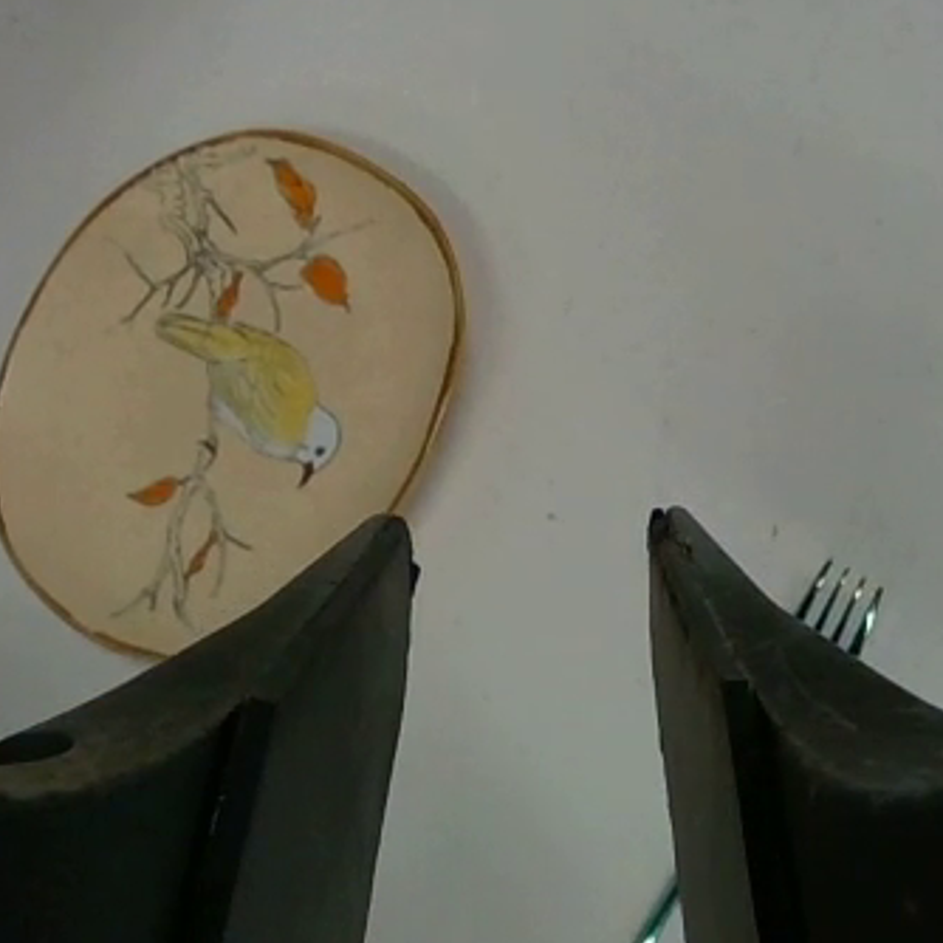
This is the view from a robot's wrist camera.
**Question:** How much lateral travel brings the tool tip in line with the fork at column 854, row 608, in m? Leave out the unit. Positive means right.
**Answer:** 0.089

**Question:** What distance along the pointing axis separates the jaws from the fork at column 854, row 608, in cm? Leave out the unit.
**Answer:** 7.8

